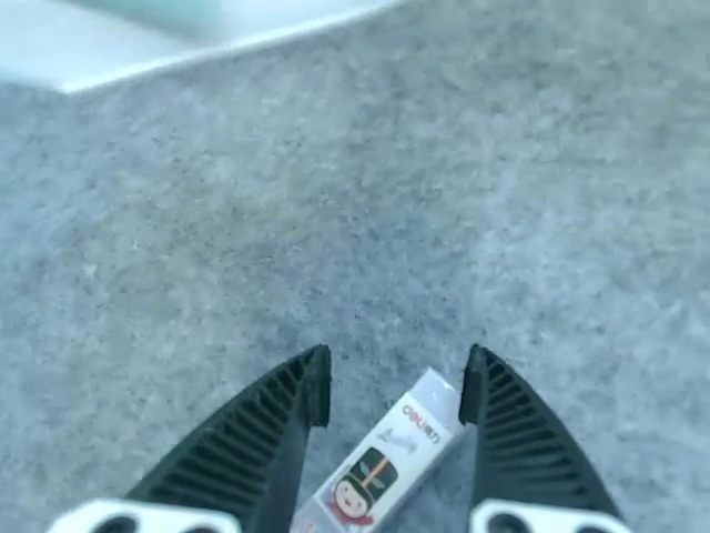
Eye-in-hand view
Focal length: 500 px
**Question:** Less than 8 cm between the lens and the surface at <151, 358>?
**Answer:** no

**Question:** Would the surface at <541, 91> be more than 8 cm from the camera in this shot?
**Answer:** yes

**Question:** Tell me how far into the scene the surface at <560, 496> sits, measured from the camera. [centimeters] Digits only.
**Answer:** 8.1

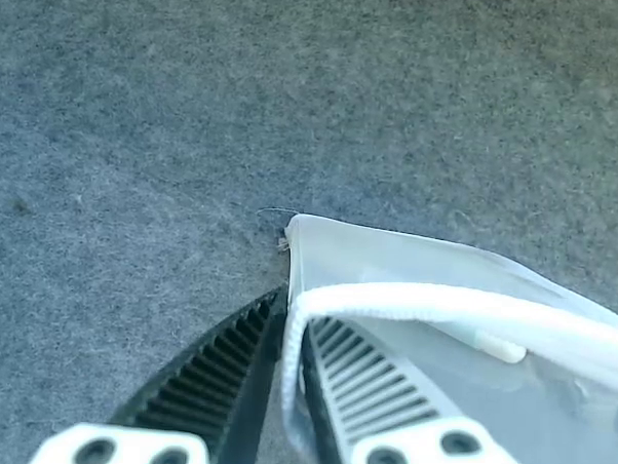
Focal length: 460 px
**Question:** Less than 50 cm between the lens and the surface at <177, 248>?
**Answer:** yes

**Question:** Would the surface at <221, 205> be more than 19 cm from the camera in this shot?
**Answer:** yes

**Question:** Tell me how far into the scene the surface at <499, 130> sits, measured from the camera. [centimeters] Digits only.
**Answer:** 33.9

